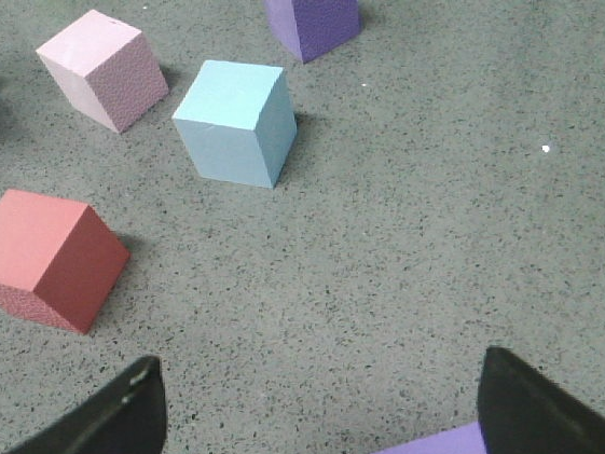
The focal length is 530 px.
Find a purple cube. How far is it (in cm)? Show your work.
Location: (310, 27)
Edge pixels: (272, 31), (359, 31)
Size in pixels = 359 - 272 = 87 px
Physical size ~ 7.7 cm
Distance from the camera = focal length * physical size / size in pixels = 530 * 7.7 / 87 = 46.9 cm
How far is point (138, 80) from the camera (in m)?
0.43
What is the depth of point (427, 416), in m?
0.29
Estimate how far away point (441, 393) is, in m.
0.30
